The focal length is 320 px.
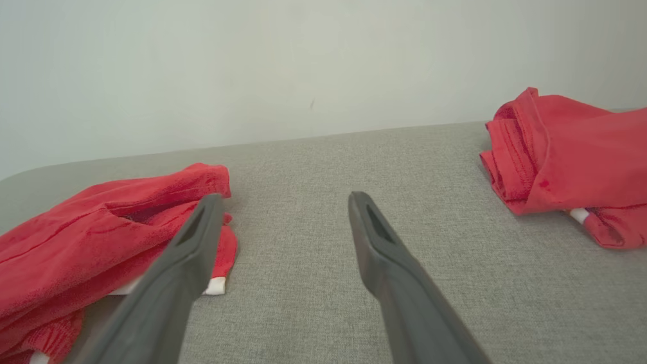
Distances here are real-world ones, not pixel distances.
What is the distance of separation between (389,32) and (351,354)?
1.546 ft

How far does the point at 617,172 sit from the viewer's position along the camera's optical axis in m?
0.21

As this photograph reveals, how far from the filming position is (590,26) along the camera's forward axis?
1.531ft

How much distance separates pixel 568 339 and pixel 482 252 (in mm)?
62

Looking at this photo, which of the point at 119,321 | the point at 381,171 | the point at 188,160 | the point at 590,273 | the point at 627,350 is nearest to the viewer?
the point at 119,321

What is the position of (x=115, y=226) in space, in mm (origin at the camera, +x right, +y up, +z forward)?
(-140, -30, 199)

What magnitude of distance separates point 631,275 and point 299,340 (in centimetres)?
19.0

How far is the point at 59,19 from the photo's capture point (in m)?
0.53

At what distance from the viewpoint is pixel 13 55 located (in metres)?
0.57

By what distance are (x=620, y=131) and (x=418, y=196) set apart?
154mm

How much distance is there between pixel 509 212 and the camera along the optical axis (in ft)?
0.77

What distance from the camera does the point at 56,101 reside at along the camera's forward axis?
0.61 metres

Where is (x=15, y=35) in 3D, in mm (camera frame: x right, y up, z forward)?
(-596, 286, 549)

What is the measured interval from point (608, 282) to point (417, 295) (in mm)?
177

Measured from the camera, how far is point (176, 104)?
58.7cm

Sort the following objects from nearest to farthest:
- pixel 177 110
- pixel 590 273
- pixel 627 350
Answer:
pixel 627 350 < pixel 590 273 < pixel 177 110

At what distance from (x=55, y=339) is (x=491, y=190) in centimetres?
31.8

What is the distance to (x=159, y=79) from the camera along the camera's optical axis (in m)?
0.57

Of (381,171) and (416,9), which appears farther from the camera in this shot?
(416,9)

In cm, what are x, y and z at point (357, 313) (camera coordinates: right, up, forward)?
(2.0, -7.5, 17.9)

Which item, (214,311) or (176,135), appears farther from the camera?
(176,135)

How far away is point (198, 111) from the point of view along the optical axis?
590mm

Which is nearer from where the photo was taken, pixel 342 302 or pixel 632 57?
pixel 342 302
